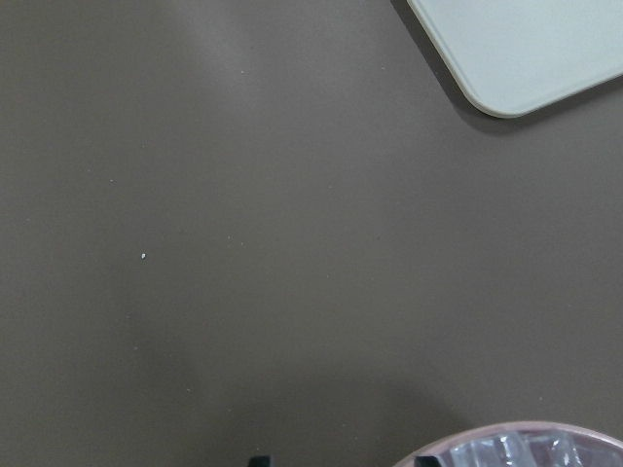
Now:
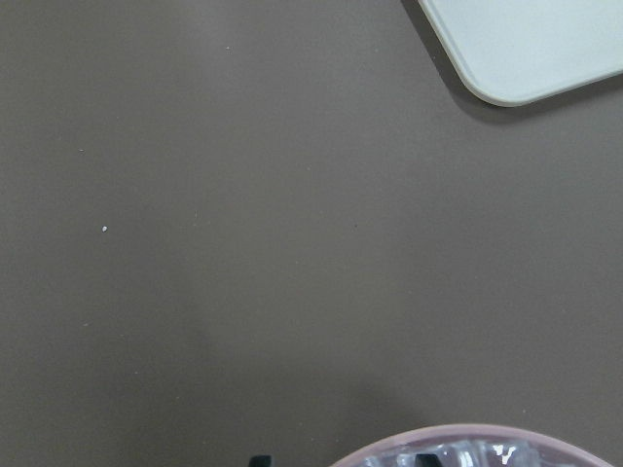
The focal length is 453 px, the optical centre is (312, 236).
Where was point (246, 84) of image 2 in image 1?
[263, 107]
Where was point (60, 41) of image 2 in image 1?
[78, 72]
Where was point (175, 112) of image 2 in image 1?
[198, 138]
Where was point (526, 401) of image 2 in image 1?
[542, 388]
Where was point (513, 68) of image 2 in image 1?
[510, 80]
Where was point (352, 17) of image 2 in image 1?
[358, 37]
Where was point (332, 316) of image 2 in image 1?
[364, 324]
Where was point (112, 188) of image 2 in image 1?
[146, 216]
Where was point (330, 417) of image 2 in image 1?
[370, 417]
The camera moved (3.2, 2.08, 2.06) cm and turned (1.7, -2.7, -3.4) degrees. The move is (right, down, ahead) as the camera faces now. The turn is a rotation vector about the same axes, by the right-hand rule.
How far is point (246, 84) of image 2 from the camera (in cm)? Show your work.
Same point in image 1: (263, 107)
Lens distortion: small
Corrected for the turn = (263, 107) rotated by (-1.7, 2.7, 3.4) degrees = (292, 120)
Shift in x = 292 - 246 = 46 px
Pixels from centre = 292 - 312 = -20 px
Depth = (focal length * move right - pixels from centre * move ahead) / shift = (453 * 3.2 - (-20) * 2.06) / 46 = (1449.6 - (-41.2)) / 46 = 1490.8 / 46 = 32.4 cm
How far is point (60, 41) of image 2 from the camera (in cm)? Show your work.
Same point in image 1: (78, 72)
Lens distortion: small
Corrected for the turn = (78, 72) rotated by (-1.7, 2.7, 3.4) degrees = (116, 78)
Shift in x = 116 - 60 = 56 px
Pixels from centre = 116 - 312 = -196 px
Depth = (focal length * move right - pixels from centre * move ahead) / shift = (453 * 3.2 - (-196) * 2.06) / 56 = (1449.6 - (-403.76)) / 56 = 1853.36 / 56 = 33.1 cm
